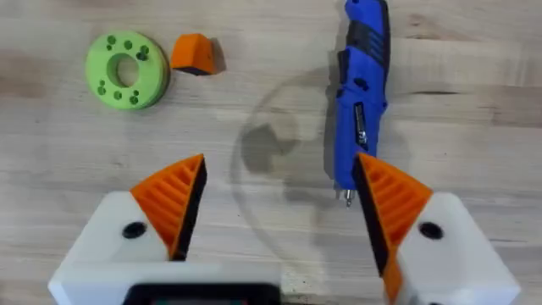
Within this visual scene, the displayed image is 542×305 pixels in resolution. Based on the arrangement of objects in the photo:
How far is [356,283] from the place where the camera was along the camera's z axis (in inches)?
15.51

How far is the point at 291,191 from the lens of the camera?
38.0cm

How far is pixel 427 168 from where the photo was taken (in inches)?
14.50

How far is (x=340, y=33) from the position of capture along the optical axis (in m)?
0.351

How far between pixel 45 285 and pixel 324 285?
37.3 centimetres

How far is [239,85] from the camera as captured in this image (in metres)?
0.364

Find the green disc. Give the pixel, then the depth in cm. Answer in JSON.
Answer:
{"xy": [125, 69], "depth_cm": 36.6}

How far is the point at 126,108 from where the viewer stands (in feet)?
1.160

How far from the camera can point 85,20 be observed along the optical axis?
1.186 ft

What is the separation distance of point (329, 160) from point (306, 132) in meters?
0.044

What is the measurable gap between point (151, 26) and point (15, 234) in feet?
1.067

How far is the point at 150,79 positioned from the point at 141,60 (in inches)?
0.88

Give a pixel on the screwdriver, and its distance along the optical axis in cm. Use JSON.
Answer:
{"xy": [360, 94], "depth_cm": 32.0}

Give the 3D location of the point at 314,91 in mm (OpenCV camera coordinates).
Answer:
(46, -66, 361)

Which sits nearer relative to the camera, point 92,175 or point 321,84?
point 321,84

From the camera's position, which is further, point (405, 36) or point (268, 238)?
point (268, 238)

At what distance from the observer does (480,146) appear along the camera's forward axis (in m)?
0.362

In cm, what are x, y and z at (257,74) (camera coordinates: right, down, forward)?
(-2.0, -8.6, 36.1)

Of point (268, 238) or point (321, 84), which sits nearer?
point (321, 84)
